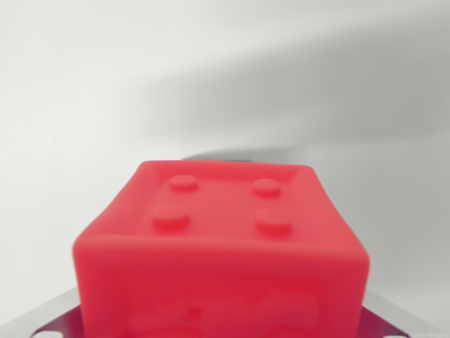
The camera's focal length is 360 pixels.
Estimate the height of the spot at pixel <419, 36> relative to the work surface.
Measured up from the work surface, the spot at pixel <419, 36> is at 0 mm.
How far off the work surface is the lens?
The lens's height over the work surface is 253 mm.
